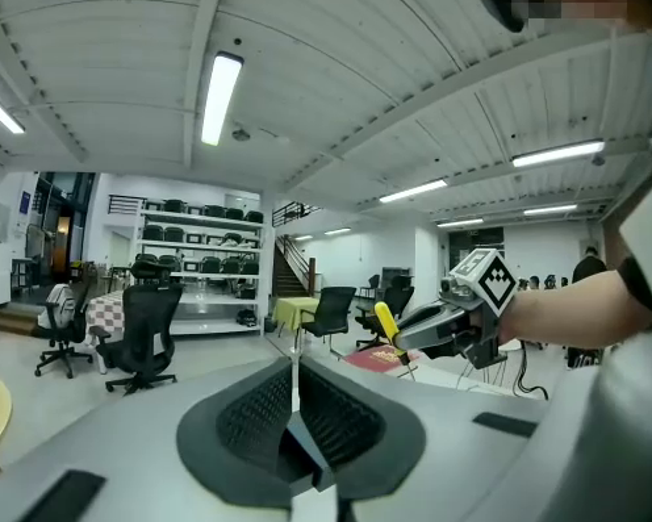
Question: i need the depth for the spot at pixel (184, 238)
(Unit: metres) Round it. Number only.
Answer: 2.44

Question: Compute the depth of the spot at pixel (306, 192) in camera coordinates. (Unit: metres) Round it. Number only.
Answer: 4.16

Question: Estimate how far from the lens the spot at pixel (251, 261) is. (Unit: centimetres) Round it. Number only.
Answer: 307

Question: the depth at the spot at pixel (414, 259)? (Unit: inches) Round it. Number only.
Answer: 198

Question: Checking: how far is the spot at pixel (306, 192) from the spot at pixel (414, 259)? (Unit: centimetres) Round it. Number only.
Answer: 317

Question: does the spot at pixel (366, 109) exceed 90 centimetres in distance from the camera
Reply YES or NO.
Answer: YES

